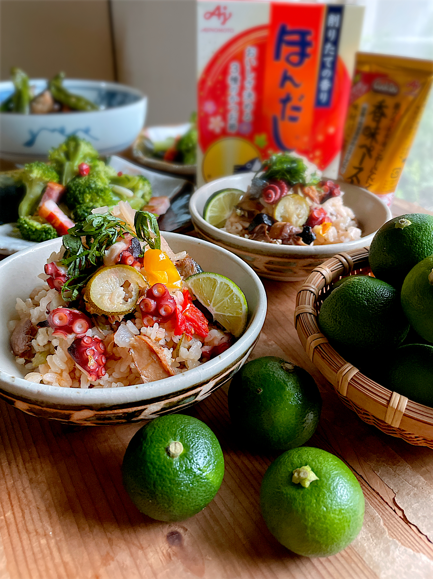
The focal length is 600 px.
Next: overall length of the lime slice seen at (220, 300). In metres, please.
Probably 0.038 m.
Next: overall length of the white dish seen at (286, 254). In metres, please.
Probably 0.124 m.
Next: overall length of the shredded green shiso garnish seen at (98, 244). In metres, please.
Probably 0.061 m.
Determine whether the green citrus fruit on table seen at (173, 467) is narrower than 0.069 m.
yes
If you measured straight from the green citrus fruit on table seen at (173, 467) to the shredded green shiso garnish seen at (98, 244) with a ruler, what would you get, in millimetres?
Roughly 119 mm in a straight line.
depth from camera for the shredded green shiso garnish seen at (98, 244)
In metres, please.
The camera is 0.304 m from the shredded green shiso garnish seen at (98, 244).
